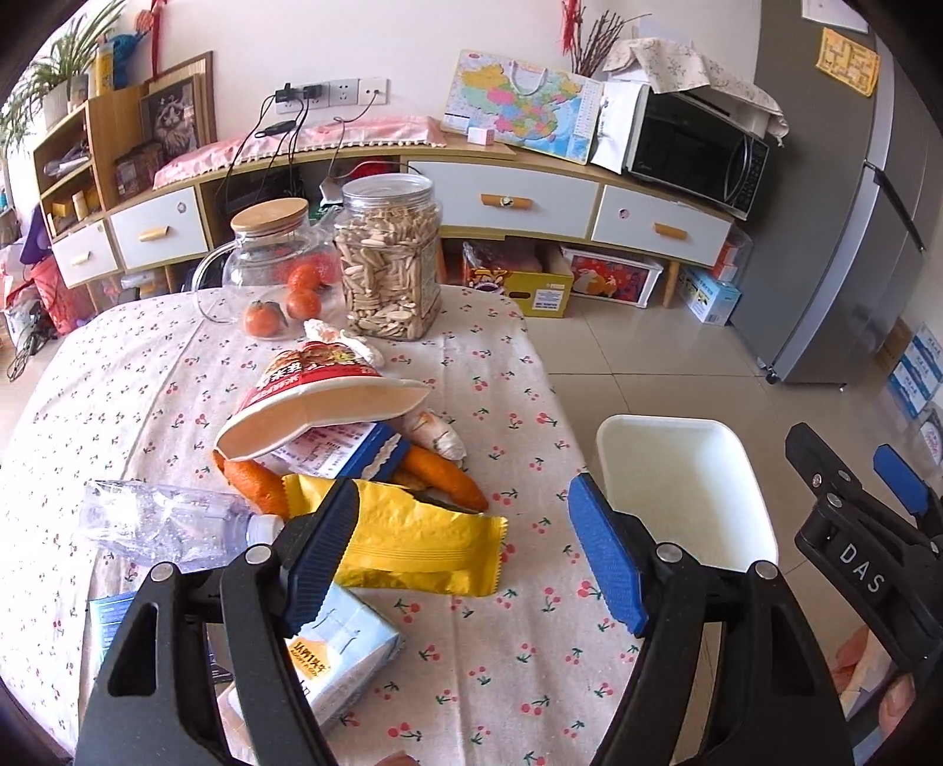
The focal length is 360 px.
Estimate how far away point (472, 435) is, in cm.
28.9
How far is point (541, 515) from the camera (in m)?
0.249
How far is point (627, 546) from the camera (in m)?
0.076
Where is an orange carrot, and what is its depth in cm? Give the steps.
Pixel: (424, 464)
Opposite edges: (407, 453), (488, 505)
Size in the image = sqrt((488 - 407)**2 + (505 - 453)**2) = 96 px
True size ~ 6.6 cm
Depth = focal length * true size / size in the image = 360 * 6.6 / 96 = 24.8 cm
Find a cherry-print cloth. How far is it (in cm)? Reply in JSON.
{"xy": [518, 674], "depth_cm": 16.8}
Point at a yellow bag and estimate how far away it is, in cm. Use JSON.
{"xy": [411, 544], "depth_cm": 18.6}
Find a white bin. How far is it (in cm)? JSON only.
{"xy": [682, 474], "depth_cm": 44.4}
